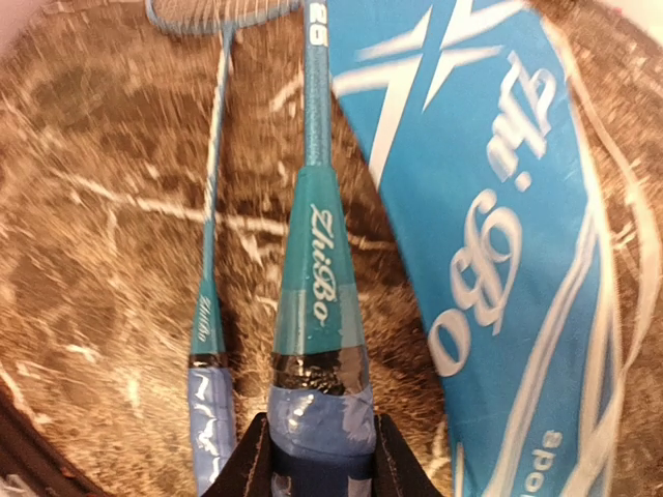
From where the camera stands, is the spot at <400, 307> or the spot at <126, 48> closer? The spot at <400, 307>, I think.
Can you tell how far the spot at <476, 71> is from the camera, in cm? 23.1 cm.
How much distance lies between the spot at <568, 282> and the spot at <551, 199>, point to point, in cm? Around 5.5 cm, point to point.
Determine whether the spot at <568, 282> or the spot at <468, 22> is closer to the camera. The spot at <568, 282> is in front.
